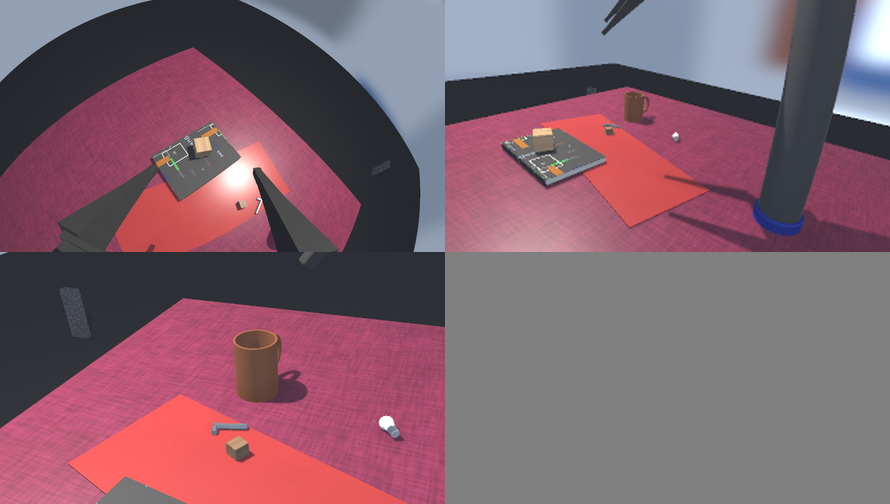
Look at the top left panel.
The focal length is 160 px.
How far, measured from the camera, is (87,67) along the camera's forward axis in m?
1.637

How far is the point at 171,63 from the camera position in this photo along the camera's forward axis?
68.0cm

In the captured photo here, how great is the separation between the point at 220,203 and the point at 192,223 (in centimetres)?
9.8

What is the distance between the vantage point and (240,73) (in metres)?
2.075

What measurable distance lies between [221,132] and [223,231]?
310 mm

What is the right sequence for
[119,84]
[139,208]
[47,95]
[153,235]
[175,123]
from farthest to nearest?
[47,95]
[119,84]
[175,123]
[139,208]
[153,235]

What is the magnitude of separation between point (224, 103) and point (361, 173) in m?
2.322

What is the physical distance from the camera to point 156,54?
6.493 ft

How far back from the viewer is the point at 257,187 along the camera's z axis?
0.467 meters

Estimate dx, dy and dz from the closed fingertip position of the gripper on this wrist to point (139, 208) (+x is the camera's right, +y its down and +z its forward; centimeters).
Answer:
(-20.5, 17.9, 20.9)

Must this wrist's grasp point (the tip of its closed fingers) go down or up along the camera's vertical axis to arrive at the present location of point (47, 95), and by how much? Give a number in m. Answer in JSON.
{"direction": "up", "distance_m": 0.452}

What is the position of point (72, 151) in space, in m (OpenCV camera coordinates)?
(-0.505, 0.088, 0.385)

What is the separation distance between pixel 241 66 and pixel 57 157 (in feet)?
7.209

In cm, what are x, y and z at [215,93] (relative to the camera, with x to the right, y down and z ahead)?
(-3.0, -12.6, 63.0)

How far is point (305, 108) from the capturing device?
6.577ft

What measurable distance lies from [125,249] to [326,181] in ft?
2.335

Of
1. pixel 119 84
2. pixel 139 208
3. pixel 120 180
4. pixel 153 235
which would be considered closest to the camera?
pixel 153 235

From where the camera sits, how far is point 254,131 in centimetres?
57.7

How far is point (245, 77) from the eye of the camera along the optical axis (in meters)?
2.059

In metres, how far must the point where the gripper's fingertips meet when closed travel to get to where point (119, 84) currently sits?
0.608

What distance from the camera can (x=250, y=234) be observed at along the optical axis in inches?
15.41

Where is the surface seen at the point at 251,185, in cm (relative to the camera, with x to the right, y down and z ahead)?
(8.6, 17.8, 46.8)

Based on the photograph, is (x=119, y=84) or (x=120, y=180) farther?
(x=119, y=84)

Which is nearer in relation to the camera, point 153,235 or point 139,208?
point 153,235

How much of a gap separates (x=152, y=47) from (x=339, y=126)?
298.8cm
